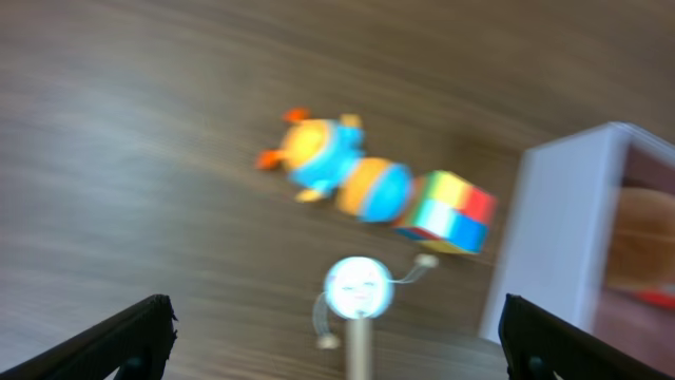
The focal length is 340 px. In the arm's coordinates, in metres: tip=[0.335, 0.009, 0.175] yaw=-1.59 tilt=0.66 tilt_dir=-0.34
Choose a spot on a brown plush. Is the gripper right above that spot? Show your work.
Brown plush: at (640, 260)
Spot straight below the gripper: (280, 270)
Offset right in the picture ≈ 0.272 m
Offset up in the picture ≈ 0.011 m
Picture right, in the arm's axes = (cos(yaw), sin(yaw)) = (cos(-1.59), sin(-1.59)) = (-0.019, -1.000)
Picture up, in the arm's axes = (-sin(yaw), cos(yaw)) = (1.000, -0.019)
Move = offset right · picture right + offset up · picture up = 0.272 · (-0.019, -1.000) + 0.011 · (1.000, -0.019) = (0.006, -0.272) m
New position = tip + move = (0.335, 0.009) + (0.006, -0.272) = (0.341, -0.263) m
Length of the move = √(0.006² + (-0.272)²) = 0.272 m
Lined up (within 0.02 m)? 0.272 ≥ 0.02, so no
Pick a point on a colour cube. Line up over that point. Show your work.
Colour cube: at (444, 221)
Spot straight below the gripper: (280, 270)
Offset right in the picture ≈ 0.118 m
Offset up in the picture ≈ 0.039 m
Picture right, in the arm's axes = (cos(yaw), sin(yaw)) = (cos(-1.59), sin(-1.59)) = (-0.019, -1.000)
Picture up, in the arm's axes = (-sin(yaw), cos(yaw)) = (1.000, -0.019)
Move = offset right · picture right + offset up · picture up = 0.118 · (-0.019, -1.000) + 0.039 · (1.000, -0.019) = (0.037, -0.119) m
New position = tip + move = (0.335, 0.009) + (0.037, -0.119) = (0.372, -0.110) m
Length of the move = √(0.037² + (-0.119)²) = 0.125 m
Lined up before the move (within 0.02 m)? 0.125 ≥ 0.02, so no
